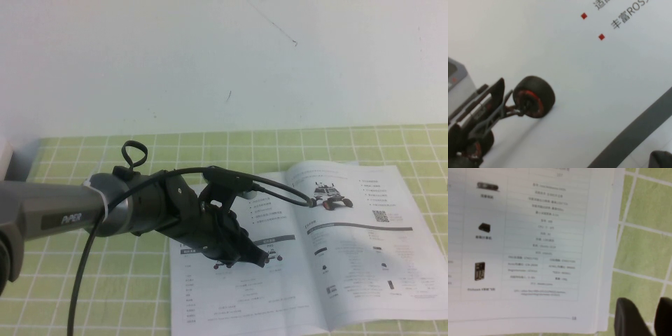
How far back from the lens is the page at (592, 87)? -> 13.8 cm
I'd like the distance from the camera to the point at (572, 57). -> 14.1 cm
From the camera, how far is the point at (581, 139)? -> 13.1 cm
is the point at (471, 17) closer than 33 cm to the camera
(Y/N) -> Y
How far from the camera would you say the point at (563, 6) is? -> 14.7 cm
